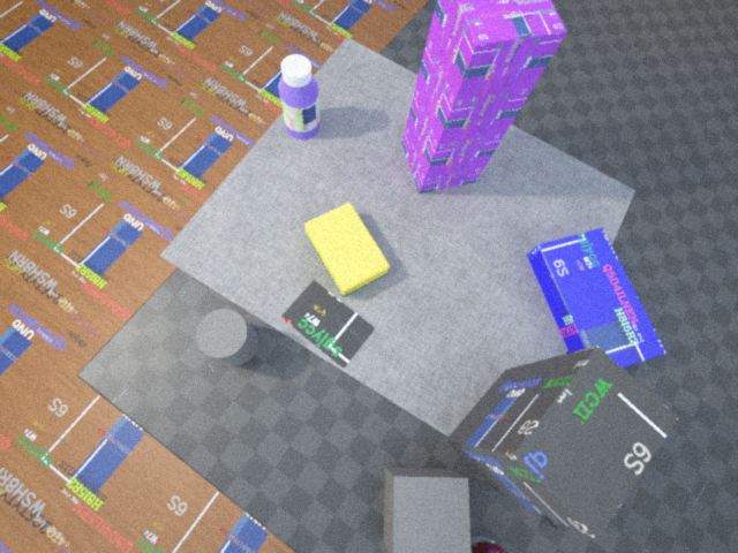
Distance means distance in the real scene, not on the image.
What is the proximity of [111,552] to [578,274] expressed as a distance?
1.107 metres

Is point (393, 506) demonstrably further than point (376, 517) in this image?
No

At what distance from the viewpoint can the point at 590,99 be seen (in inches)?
22.27

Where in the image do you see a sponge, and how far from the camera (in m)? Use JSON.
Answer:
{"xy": [346, 249], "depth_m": 0.434}

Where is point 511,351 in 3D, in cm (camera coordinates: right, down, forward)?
(15.3, 8.1, 44.1)

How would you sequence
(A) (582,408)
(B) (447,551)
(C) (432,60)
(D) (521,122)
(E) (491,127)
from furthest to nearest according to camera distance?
(D) (521,122), (E) (491,127), (C) (432,60), (B) (447,551), (A) (582,408)

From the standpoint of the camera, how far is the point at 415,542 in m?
0.325

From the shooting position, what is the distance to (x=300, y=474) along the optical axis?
0.390m

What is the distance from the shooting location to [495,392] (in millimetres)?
397

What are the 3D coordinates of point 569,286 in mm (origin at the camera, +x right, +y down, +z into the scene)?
(213, 10, 437)

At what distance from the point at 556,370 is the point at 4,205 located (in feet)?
4.755

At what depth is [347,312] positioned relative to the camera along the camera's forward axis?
43.9 cm

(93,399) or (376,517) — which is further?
(93,399)

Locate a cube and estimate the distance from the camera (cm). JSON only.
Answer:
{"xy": [426, 510], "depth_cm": 33.2}

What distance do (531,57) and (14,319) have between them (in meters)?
1.293

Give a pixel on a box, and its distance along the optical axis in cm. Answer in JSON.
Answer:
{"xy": [594, 297], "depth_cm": 43.5}

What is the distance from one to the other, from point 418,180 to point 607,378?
0.972 feet

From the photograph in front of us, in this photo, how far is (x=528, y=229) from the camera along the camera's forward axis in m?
0.490

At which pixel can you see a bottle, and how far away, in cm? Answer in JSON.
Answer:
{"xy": [299, 98], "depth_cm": 44.1}

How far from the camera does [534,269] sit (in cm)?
46.9

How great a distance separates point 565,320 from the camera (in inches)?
17.19
